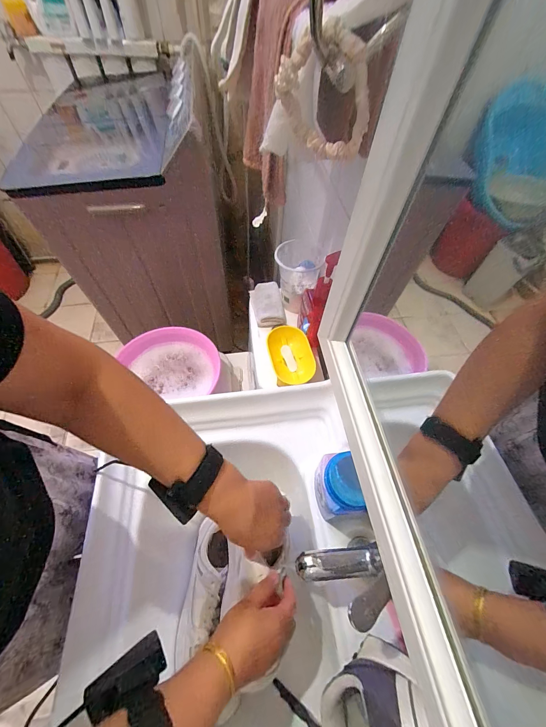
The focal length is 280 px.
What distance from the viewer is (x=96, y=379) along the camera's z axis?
25.8cm

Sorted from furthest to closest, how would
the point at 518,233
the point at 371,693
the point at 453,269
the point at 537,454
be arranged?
the point at 453,269
the point at 518,233
the point at 537,454
the point at 371,693

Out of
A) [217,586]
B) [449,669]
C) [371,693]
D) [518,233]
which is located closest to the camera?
[449,669]

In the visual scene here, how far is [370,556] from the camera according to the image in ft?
1.148

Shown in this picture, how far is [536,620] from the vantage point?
12.06 inches

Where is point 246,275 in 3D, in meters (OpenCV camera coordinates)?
(-0.125, -0.417, 1.340)

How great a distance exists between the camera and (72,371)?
0.800 ft

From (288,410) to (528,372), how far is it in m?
0.375

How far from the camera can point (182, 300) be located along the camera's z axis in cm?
143.9

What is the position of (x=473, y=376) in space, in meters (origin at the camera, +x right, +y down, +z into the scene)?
(0.265, 0.017, 0.374)

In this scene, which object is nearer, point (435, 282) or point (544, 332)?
point (544, 332)

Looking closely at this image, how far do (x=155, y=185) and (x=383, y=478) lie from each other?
0.878 metres

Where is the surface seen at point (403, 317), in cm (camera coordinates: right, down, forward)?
(89.1, -31.5, 193.0)

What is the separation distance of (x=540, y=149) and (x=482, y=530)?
1.944 metres

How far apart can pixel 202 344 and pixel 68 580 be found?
642 millimetres

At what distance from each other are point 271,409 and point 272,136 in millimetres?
445

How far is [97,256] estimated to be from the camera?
3.426 feet

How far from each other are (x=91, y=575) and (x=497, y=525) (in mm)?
674

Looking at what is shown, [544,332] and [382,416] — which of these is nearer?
[544,332]

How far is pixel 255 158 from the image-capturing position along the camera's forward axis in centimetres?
39.1

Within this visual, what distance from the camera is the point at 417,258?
1.012m

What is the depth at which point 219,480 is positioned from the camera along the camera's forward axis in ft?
1.064

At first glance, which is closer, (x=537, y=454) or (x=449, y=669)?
(x=449, y=669)
